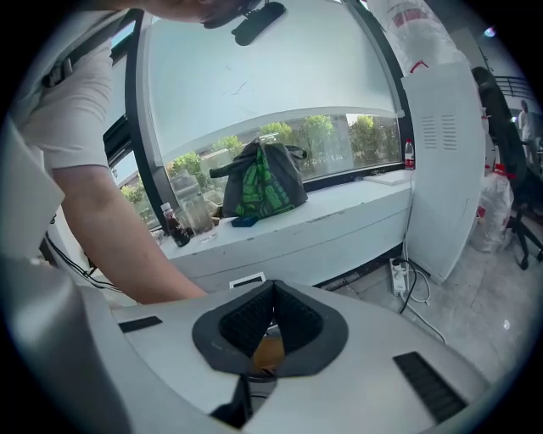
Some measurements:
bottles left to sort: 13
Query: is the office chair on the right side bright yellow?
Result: no, the office chair on the right is black.
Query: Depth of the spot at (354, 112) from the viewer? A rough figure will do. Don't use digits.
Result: Fifty-eight centimetres.
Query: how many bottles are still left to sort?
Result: there are 13 bottles left to sort.
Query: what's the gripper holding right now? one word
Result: nothing
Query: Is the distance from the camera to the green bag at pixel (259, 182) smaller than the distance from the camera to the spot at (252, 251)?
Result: No.
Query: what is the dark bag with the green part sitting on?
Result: the white window ledge
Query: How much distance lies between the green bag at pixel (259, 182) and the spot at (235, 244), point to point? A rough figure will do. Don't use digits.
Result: Twenty-three centimetres.
